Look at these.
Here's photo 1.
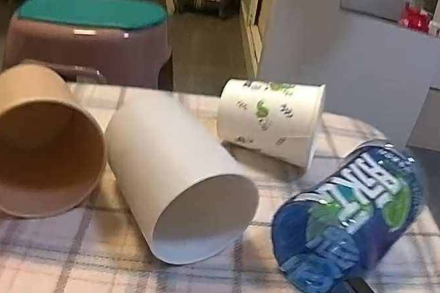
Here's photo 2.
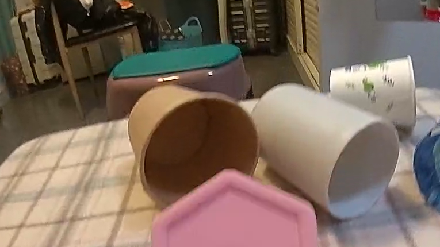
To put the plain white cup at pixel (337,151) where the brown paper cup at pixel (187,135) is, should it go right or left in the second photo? left
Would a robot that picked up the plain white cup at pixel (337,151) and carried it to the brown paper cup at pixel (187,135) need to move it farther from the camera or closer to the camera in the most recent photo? farther
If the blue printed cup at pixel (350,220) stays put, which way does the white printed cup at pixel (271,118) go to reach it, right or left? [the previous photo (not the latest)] right
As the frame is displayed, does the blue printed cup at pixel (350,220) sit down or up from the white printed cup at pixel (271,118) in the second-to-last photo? down
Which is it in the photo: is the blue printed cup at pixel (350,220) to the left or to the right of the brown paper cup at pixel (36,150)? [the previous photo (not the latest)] right
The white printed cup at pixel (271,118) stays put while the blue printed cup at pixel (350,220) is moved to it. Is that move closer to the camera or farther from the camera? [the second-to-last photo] farther
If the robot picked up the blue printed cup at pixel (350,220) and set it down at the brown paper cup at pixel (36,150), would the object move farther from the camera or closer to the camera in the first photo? farther
